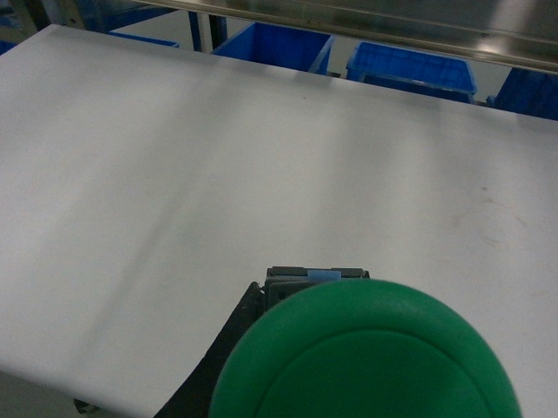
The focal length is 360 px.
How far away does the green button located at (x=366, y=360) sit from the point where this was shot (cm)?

Approximately 6.3 centimeters

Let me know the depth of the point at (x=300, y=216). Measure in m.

Approximately 0.375 meters

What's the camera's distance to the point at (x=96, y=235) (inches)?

Approximately 13.9 inches

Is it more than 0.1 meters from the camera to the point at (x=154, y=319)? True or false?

True

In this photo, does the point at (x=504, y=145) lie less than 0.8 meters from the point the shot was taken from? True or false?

True

